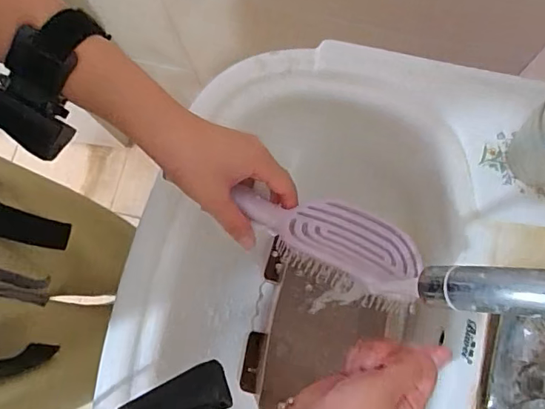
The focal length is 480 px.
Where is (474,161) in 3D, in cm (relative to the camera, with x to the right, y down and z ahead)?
(21.6, -4.6, 49.8)

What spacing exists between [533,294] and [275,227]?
0.699ft

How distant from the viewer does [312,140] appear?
0.544m

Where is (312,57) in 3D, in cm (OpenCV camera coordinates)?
(4.4, -16.4, 53.1)

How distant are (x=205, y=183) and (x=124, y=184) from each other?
3.975 ft

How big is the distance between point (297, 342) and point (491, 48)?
0.551m

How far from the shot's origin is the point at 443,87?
507 mm

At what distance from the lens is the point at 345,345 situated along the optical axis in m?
0.497

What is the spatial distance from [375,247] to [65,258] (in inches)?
18.74

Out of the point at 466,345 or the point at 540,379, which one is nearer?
the point at 540,379

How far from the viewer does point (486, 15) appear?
69.0 cm

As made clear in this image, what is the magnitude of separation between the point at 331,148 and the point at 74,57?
11.82 inches

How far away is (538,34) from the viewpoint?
2.230ft

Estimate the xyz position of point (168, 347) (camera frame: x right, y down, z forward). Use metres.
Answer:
(-0.108, 0.149, 0.507)

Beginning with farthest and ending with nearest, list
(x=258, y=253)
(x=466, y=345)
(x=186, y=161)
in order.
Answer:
(x=258, y=253), (x=466, y=345), (x=186, y=161)

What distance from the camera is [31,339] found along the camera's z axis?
0.564m

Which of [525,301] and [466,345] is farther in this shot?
[466,345]

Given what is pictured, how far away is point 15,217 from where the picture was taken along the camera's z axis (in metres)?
0.513

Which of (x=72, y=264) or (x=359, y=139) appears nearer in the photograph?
(x=359, y=139)

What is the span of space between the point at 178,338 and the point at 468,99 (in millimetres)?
403

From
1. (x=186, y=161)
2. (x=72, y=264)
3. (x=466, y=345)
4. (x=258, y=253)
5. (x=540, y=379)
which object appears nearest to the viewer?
(x=186, y=161)

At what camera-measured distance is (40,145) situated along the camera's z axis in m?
0.350

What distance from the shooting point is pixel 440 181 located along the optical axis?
1.694ft
